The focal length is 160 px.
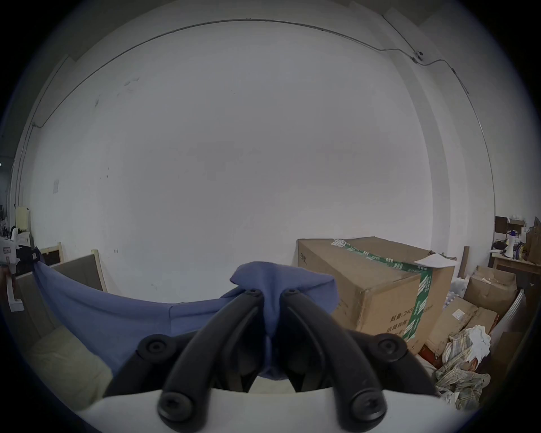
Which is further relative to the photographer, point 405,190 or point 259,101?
point 405,190

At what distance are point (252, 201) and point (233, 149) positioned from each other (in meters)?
0.316

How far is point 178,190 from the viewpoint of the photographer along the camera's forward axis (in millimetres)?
817

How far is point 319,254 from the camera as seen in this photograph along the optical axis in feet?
1.981

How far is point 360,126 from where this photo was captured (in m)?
0.897

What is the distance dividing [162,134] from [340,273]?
1183 mm

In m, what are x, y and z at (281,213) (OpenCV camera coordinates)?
(0.063, -0.018, 0.878)

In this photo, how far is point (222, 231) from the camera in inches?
33.52

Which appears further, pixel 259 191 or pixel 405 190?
pixel 405 190

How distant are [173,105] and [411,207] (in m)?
1.950

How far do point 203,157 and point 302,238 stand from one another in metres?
0.732

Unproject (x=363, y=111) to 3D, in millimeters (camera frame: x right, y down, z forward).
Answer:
(693, -788, 893)

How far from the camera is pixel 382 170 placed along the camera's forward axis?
92.7cm

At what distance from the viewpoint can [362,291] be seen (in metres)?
0.295

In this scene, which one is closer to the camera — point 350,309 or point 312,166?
point 350,309

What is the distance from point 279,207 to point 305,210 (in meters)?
0.146

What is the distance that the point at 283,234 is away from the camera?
0.884 meters

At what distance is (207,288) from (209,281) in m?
0.054

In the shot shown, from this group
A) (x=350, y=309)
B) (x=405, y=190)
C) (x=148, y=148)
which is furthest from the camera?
(x=405, y=190)

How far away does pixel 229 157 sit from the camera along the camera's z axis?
0.838 m

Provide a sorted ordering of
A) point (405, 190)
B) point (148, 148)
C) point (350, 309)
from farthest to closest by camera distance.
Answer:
point (405, 190) → point (148, 148) → point (350, 309)

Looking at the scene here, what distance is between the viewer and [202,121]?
811mm

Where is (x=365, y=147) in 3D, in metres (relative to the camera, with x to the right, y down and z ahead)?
(0.652, -0.474, 0.907)
